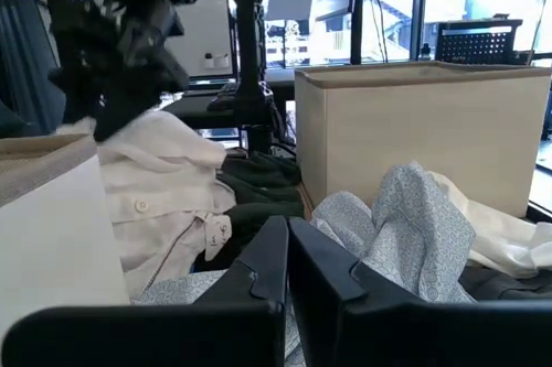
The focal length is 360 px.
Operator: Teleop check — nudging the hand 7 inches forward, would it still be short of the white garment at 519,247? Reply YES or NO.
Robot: YES.
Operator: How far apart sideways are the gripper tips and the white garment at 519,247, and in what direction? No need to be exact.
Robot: About 0.28 metres right, I think.
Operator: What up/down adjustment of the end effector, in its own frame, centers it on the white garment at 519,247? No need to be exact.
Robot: It's 0.16 metres down.
